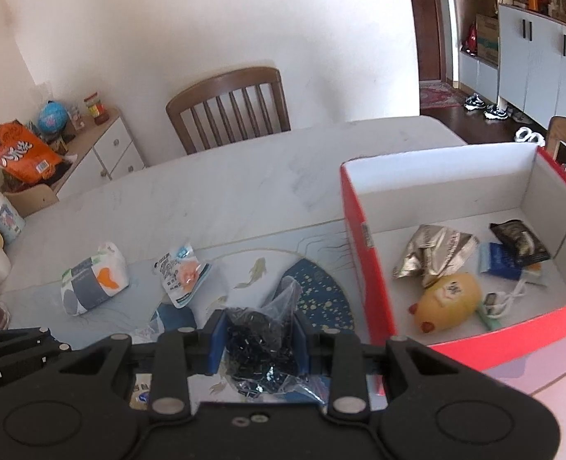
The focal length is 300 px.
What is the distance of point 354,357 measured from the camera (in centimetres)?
8.3

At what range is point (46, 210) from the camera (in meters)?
0.669

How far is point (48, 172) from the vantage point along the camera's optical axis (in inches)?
27.04

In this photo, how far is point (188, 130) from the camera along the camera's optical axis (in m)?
1.127

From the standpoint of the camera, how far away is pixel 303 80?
113.6cm

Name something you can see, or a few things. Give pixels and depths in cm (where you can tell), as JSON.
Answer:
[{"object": "tissue pack", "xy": [96, 279], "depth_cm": 36.9}, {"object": "foil packet", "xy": [431, 252], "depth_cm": 28.3}, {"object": "marble table", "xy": [225, 194], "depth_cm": 50.5}, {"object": "red box", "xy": [366, 270]}, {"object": "yellow toy", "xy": [451, 298], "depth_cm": 23.7}, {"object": "white snack pouch", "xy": [183, 271], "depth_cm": 37.3}]

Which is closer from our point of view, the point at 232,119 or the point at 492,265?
the point at 492,265

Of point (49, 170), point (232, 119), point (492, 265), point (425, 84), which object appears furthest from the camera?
point (425, 84)

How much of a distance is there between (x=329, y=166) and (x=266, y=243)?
0.186 metres

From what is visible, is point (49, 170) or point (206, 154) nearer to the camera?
point (206, 154)

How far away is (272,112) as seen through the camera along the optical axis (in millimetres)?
1168

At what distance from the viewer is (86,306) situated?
365 millimetres

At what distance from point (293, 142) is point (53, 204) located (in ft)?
2.226

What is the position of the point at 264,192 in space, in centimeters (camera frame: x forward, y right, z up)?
(48.9, -2.9, 6.0)

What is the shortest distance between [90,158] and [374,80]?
3.708ft

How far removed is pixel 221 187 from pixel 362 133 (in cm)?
28.9

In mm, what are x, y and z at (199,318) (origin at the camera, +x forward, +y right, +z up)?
(338, -97, -102)

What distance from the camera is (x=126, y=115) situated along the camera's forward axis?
44.81 inches
